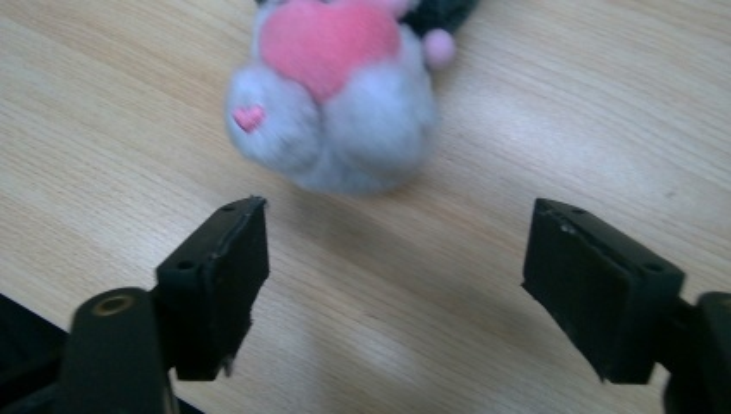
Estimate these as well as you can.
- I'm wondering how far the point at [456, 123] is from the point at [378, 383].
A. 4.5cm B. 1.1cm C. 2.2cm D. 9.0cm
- D
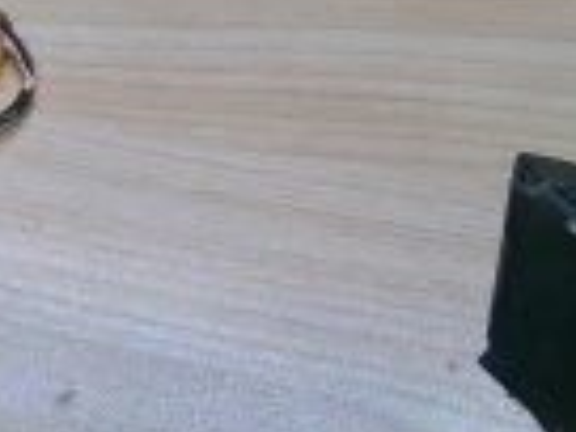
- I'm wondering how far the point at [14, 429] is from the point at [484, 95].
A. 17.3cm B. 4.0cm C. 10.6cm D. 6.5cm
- C
